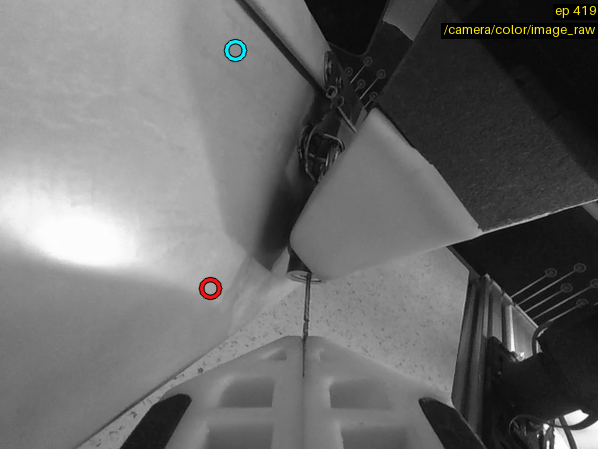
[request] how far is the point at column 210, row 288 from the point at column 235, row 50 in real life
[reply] 44 mm
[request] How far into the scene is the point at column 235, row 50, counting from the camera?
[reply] 61 mm
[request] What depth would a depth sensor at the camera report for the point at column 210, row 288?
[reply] 72 mm
